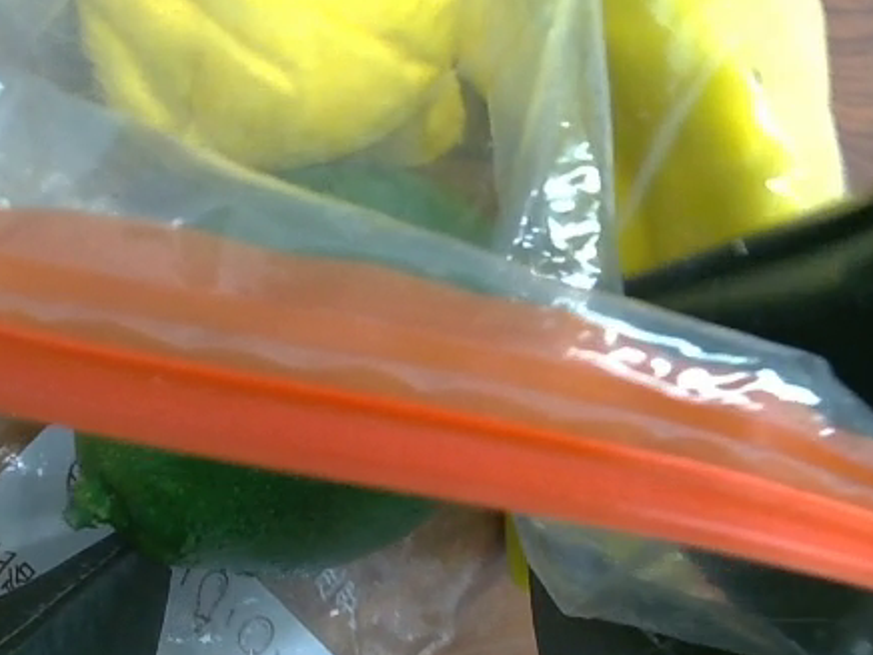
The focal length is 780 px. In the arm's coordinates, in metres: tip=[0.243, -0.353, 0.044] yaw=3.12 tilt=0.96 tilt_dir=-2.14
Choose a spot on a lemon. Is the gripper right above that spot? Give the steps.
Lemon: pixel (255, 87)
Going straight down, the gripper lands at: (267, 516)
Offset right in the image ≈ -0.010 m
Offset up in the image ≈ 0.088 m
Image right, in the arm's axes = (cos(yaw), sin(yaw)) = (cos(3.12), sin(3.12)) = (-1.000, 0.022)
Image up, in the arm's axes = (-sin(yaw), cos(yaw)) = (-0.022, -1.000)
Move = offset right · image right + offset up · image up = -0.010 · (-1.000, 0.022) + 0.088 · (-0.022, -1.000) = (0.008, -0.088) m
Target = tip + move = (0.243, -0.353) + (0.008, -0.088) = (0.251, -0.441) m
Distance to move = √(0.008² + (-0.088)²) = 0.088 m
Lined up (within 0.02 m)? 0.088 ≥ 0.02, so no
